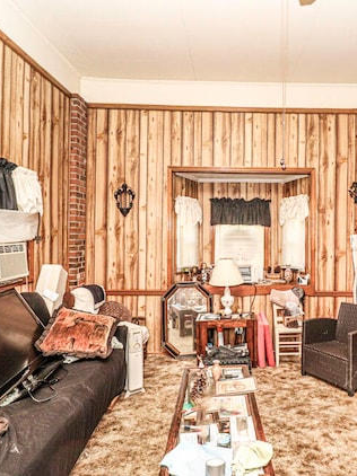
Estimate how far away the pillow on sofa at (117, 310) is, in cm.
397.3
